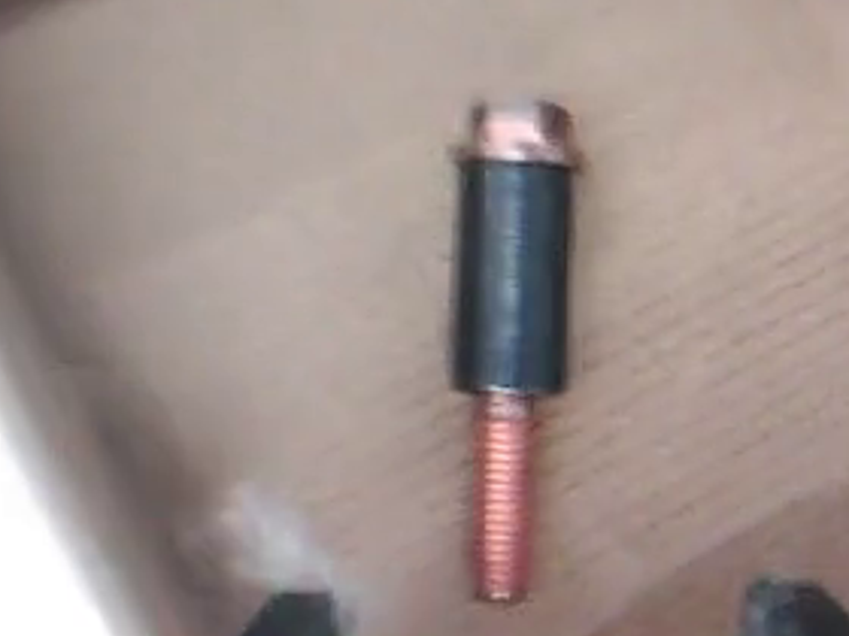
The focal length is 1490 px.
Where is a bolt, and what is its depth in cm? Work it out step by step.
Position in the image: (516, 155)
Edges: (503, 601), (518, 105)
Span in the image = sqrt((518 - 503)^2 + (601 - 105)^2) = 496 px
Actual span: about 9.0 cm
Depth = focal length * actual span / span in the image = 1490 * 9.0 / 496 = 27.0 cm
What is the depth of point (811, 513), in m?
0.282
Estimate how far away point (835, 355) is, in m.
0.286
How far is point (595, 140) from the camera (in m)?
0.283
